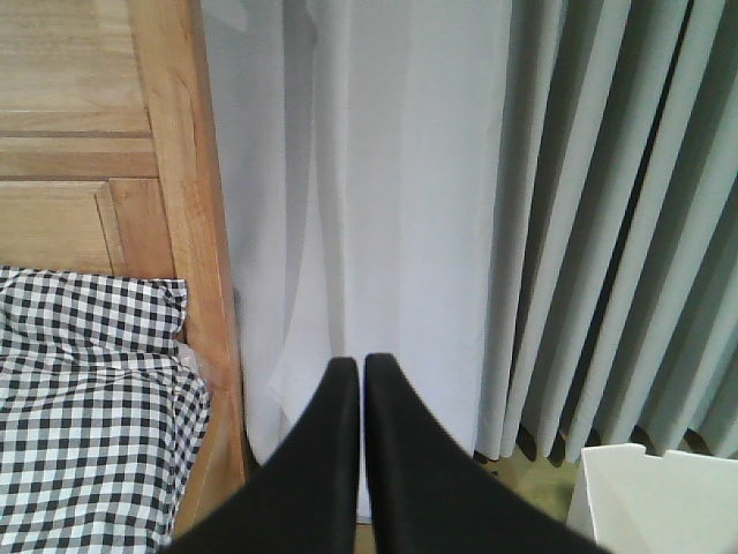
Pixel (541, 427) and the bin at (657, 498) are 19.1 in apart.
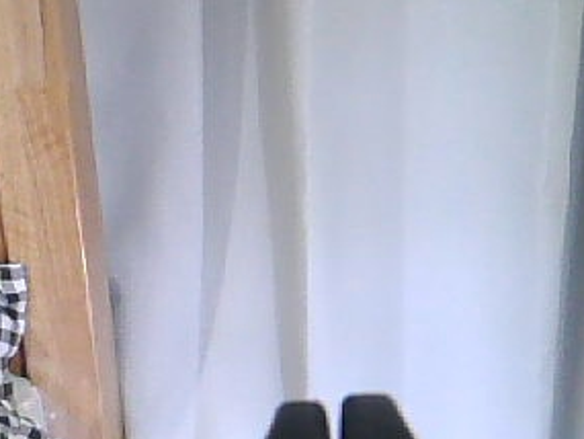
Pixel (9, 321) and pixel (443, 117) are 15.1 in apart.
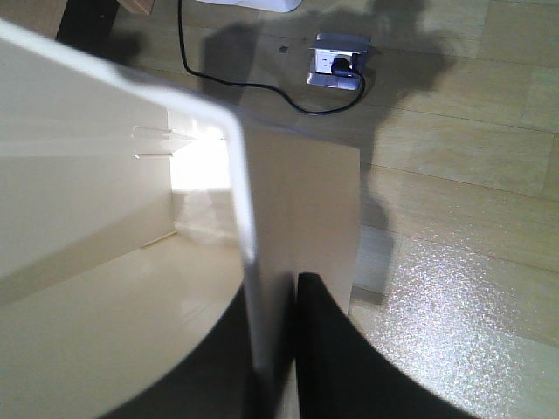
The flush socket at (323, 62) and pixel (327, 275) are 29.7 in apart.
